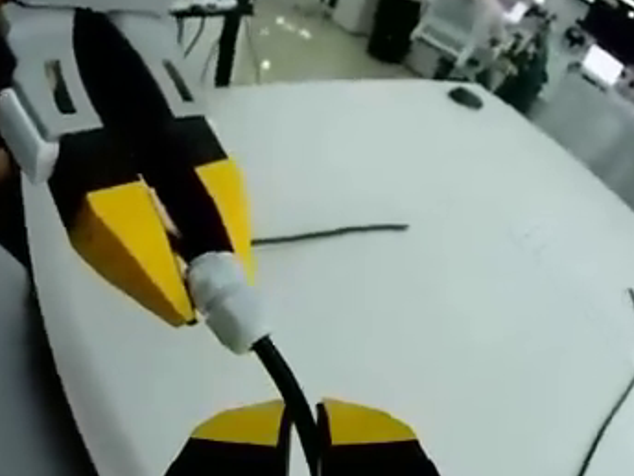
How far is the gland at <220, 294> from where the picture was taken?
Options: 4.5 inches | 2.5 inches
4.5 inches

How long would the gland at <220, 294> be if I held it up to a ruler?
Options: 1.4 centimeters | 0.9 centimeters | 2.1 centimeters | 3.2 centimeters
3.2 centimeters

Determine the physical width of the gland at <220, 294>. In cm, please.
2.0 centimeters

